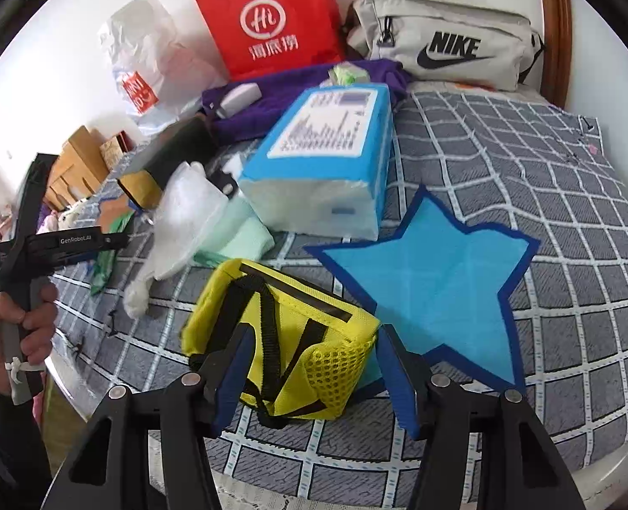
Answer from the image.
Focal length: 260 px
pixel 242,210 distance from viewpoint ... 20.4 cm
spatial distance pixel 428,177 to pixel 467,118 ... 14.5 cm
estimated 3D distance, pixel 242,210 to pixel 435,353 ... 17.2 cm
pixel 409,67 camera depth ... 33.6 cm
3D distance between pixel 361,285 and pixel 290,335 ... 5.6 cm
